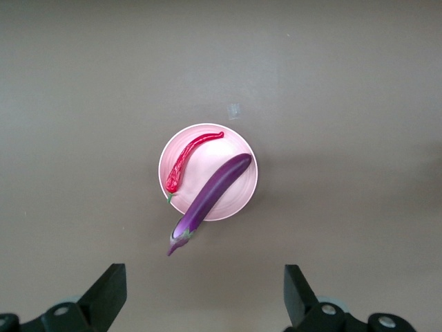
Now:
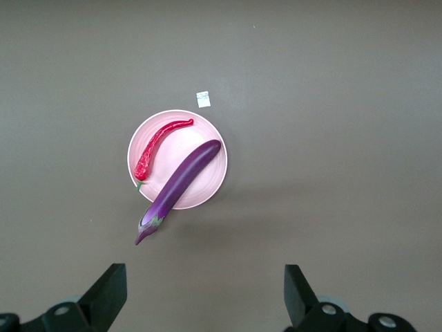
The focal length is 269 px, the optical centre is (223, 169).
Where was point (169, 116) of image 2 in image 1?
[199, 129]
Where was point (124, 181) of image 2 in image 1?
[155, 192]
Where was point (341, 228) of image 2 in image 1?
[371, 241]
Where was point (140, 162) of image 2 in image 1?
[171, 175]
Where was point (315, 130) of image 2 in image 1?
[349, 142]
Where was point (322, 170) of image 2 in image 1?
[354, 183]
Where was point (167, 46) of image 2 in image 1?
[197, 57]
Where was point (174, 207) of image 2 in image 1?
[204, 219]
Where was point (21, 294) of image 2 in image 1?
[60, 293]
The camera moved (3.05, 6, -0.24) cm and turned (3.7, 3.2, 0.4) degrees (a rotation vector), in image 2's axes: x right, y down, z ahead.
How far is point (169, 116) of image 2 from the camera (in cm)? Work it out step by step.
In image 1: (199, 129)
Lens distortion: small
Without the rotation = (199, 129) rotated by (-3.7, -3.2, -0.4) degrees = (184, 147)
Parallax in y = 147 - 116 = 31 px
Pixels from centre = 147 - 169 = -22 px
Depth = (focal length * move down - pixels from centre * move ahead) / parallax = (269 * 6 - (-22) * (-0.24)) / 31 = (1614 - 5.28) / 31 = 1608.72 / 31 = 51.9 cm
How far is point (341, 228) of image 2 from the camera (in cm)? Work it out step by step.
In image 1: (371, 241)
Lens distortion: small
Without the rotation = (371, 241) rotated by (-3.7, -3.2, -0.4) degrees = (355, 257)
Parallax in y = 257 - 228 = 29 px
Pixels from centre = 257 - 169 = 88 px
Depth = (focal length * move down - pixels from centre * move ahead) / parallax = (269 * 6 - 88 * (-0.24)) / 29 = (1614 - (-21.12)) / 29 = 1635.12 / 29 = 56.4 cm
